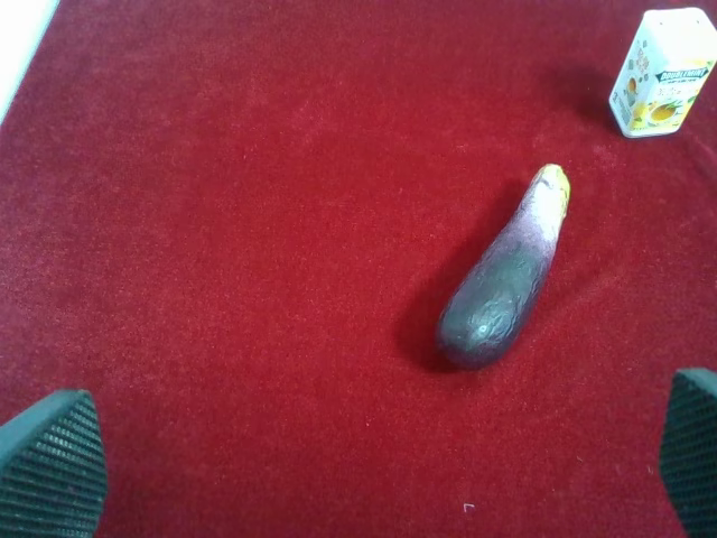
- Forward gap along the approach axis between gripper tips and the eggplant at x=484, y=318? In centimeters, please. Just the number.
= 22.8
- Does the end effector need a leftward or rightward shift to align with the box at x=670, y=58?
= right
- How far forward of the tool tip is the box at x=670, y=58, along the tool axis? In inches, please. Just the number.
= 14.0
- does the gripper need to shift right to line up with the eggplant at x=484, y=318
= Yes.
